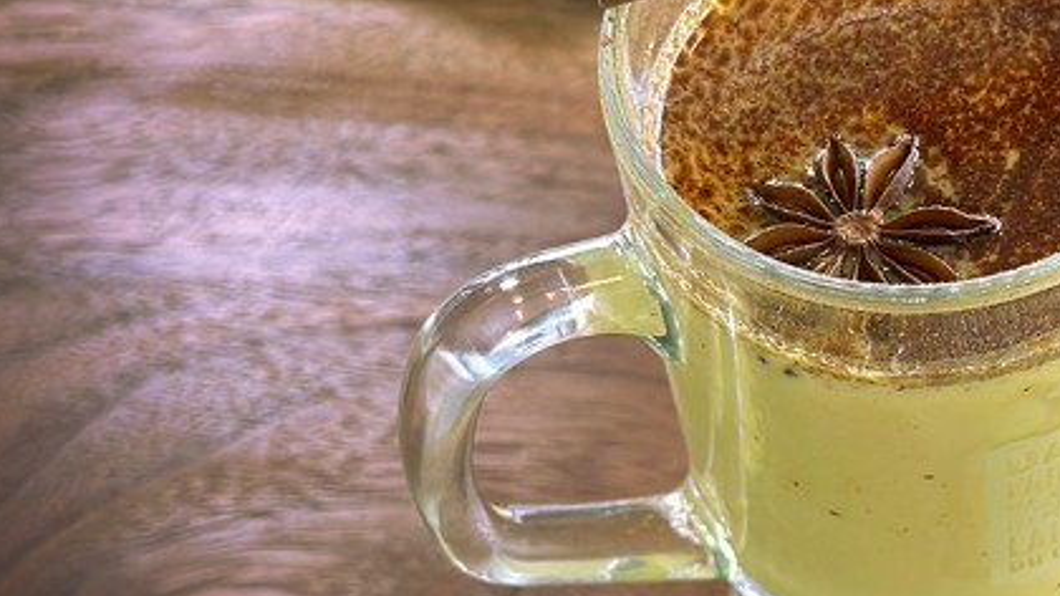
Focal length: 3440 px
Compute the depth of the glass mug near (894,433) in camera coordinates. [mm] Close to 430 millimeters.
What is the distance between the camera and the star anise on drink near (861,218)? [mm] 433 millimeters from the camera.
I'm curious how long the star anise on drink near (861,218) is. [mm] About 32 millimeters, I think.
